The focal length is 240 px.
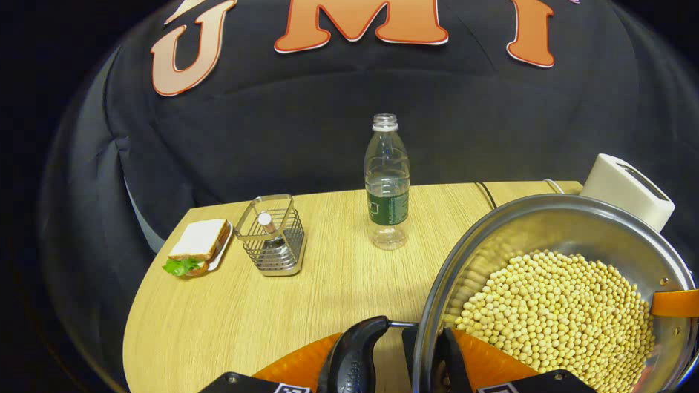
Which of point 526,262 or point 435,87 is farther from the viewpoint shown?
point 435,87

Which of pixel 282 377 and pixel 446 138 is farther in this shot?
pixel 446 138

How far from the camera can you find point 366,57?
1.117 ft

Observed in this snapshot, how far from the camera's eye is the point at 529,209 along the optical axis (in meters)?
0.149

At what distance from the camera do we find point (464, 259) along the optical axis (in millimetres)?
129

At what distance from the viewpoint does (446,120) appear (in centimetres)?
39.3

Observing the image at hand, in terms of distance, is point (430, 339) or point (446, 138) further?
point (446, 138)

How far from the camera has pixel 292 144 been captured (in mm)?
460

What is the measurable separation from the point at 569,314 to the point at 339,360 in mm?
192

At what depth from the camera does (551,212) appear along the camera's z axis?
0.148 metres

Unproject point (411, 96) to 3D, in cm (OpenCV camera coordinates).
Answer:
(10.0, -20.4, 37.8)

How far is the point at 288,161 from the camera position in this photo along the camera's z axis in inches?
19.03

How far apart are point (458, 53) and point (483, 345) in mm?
449

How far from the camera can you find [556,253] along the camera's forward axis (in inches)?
6.40

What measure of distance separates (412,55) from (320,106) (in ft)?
0.627

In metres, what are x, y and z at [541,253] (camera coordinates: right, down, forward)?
(0.184, 0.059, 0.168)

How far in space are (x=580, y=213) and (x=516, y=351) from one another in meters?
0.153

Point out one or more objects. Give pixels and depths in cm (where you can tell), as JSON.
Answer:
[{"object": "black side handle", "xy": [355, 389], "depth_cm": 6.8}, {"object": "white toaster", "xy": [625, 189]}, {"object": "pot", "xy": [556, 233], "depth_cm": 15.7}, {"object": "wire basket", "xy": [274, 235]}, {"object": "wooden table", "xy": [230, 322]}, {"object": "bottle", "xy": [386, 182]}]
